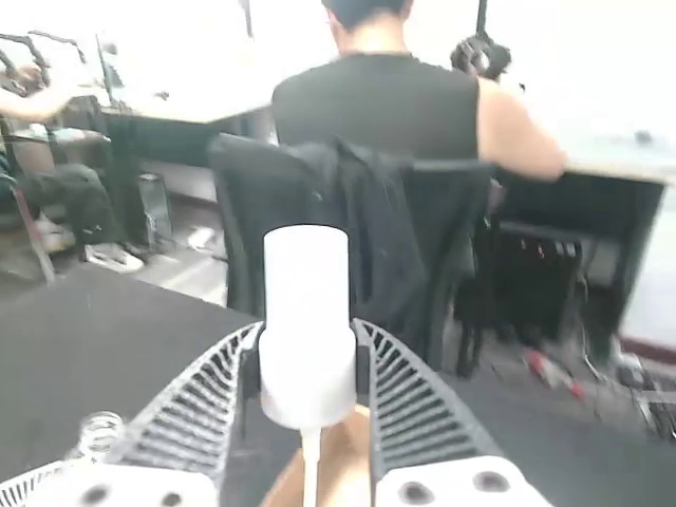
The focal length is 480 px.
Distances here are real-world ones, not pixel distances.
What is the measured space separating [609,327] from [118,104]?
2.094m

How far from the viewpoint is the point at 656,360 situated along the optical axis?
1499mm

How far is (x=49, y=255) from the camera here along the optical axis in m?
2.044

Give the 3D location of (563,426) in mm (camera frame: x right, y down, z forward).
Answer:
(213, 164, 441)

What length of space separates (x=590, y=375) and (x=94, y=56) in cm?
239.4

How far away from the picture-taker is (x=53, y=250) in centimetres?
203.6

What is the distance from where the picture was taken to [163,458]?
0.082m

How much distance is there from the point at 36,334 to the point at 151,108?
5.397 feet

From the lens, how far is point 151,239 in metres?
2.284

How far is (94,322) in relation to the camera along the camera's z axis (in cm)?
59.3

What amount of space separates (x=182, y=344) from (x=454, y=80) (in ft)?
1.774

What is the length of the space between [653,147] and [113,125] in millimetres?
1994

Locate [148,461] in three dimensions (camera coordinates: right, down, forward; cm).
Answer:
(-3.1, 3.6, 8.2)

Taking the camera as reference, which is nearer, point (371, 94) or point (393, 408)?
point (393, 408)

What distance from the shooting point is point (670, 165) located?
1.163 metres

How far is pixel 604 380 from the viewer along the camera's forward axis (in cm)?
141.9

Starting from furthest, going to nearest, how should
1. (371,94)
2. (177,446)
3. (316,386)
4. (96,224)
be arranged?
(96,224) → (371,94) → (316,386) → (177,446)

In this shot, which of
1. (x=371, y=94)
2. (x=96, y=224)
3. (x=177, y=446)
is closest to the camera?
(x=177, y=446)

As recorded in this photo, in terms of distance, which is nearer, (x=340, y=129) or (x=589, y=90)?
(x=340, y=129)

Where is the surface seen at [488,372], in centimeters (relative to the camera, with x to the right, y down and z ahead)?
(47.5, 37.8, 145.6)

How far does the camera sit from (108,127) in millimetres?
2097

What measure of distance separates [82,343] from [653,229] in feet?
4.979

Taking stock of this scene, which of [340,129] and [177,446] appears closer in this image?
[177,446]
